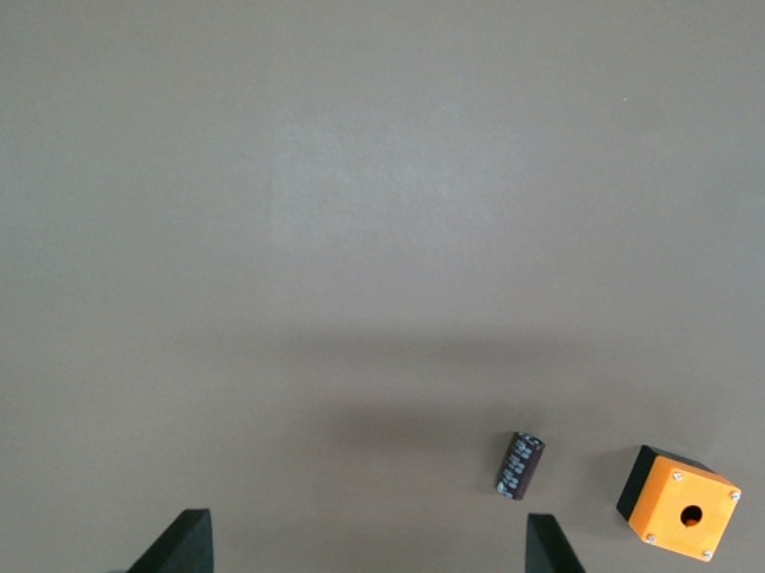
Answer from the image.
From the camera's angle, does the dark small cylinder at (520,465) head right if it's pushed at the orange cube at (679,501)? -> yes
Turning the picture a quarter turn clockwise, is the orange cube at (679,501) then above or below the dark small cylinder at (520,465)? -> below
